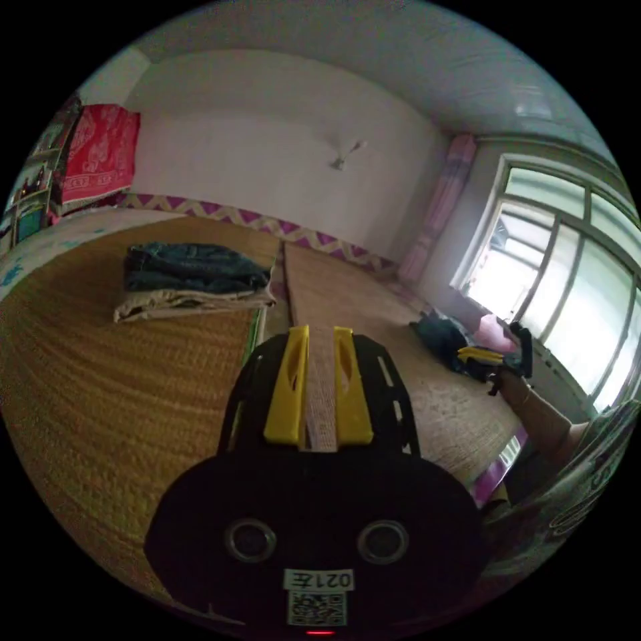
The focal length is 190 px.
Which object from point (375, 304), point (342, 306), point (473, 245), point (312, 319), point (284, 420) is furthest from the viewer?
point (473, 245)

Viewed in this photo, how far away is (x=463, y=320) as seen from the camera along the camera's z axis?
1.426 m

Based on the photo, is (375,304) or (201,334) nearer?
(201,334)

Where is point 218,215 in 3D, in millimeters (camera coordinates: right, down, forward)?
(-1039, -1085, 1477)

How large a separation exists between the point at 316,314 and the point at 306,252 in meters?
1.052

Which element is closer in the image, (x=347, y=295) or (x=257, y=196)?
(x=347, y=295)

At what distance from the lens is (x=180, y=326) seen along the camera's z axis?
1.062 feet

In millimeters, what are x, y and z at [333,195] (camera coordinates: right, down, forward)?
(83, -1309, 1625)

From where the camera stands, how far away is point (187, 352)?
28.7 centimetres

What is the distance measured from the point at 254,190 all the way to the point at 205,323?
68.38 inches

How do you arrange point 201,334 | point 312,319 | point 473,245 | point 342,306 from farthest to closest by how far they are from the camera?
point 473,245
point 342,306
point 312,319
point 201,334

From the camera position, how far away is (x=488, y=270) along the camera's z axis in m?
1.390

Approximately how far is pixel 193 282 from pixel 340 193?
1818mm

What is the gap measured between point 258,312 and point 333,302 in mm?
367

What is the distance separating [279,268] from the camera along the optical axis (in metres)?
0.932

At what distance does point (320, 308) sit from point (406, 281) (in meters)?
1.694

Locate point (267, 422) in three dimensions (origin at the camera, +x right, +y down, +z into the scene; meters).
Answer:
(-0.022, 0.037, 0.065)

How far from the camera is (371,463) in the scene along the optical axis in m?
0.048

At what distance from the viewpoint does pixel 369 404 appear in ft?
0.239

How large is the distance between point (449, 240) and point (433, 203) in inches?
17.95

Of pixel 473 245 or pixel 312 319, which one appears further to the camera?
pixel 473 245

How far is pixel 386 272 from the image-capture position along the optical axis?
7.193 ft

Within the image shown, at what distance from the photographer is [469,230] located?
4.516 ft
